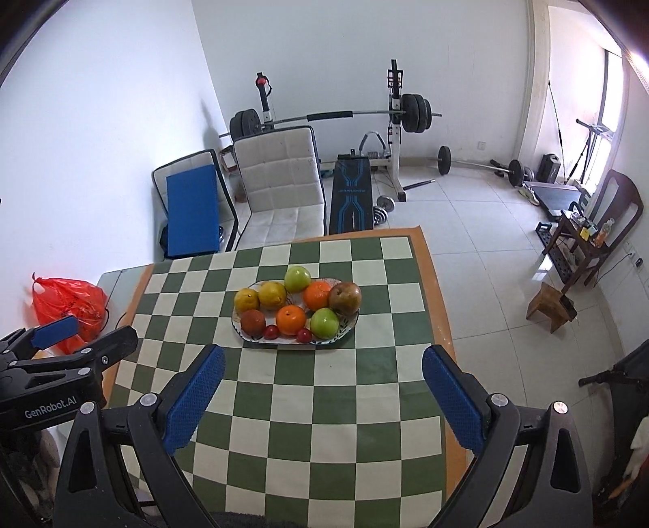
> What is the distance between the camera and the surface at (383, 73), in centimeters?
152.3 cm.
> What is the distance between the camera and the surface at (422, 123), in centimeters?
145.9 cm.
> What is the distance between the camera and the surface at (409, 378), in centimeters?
42.7 cm.
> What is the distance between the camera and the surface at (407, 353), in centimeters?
46.0 cm.
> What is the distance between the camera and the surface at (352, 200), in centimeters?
168.7 cm.
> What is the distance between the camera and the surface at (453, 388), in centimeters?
8.1 cm.
